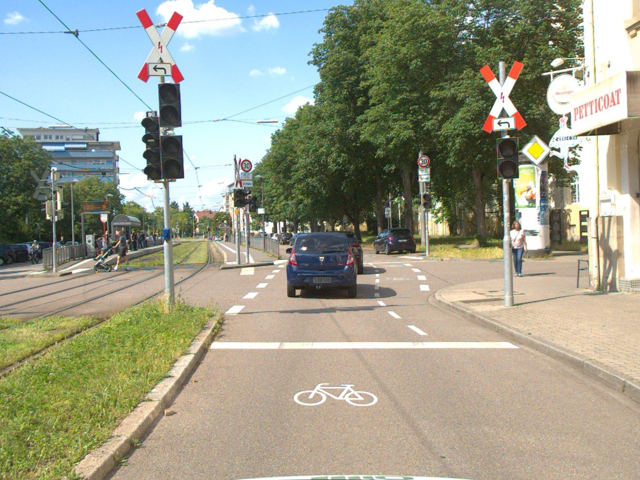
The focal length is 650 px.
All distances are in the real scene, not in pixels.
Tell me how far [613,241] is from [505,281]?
4.11 meters

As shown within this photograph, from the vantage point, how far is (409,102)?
32409 millimetres

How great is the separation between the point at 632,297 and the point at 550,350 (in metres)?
4.05

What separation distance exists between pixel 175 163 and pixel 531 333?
6.60 metres

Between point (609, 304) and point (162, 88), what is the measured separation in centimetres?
865

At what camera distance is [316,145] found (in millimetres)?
45417

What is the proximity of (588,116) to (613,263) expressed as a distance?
3090mm

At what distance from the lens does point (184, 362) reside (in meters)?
7.19

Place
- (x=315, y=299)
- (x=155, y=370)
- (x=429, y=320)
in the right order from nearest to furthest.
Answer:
(x=155, y=370)
(x=429, y=320)
(x=315, y=299)

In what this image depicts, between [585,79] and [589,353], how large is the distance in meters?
8.78

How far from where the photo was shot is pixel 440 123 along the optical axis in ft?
109

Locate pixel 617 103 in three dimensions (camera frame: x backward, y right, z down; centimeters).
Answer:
(-1139, 529, -232)

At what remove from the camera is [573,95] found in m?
14.4

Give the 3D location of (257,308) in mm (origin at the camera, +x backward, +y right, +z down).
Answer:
(-13085, -1264, 1319)

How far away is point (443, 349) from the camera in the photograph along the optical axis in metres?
8.42

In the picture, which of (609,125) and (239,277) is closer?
(609,125)

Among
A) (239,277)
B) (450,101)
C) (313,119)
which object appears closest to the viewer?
(239,277)

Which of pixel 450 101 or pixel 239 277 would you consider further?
pixel 450 101

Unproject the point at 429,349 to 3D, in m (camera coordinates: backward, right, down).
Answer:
(-8.46, 1.44, 1.37)

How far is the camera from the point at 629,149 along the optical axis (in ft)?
42.5

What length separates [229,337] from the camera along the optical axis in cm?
937

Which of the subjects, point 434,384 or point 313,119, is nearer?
point 434,384

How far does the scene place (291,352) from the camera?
26.9 ft
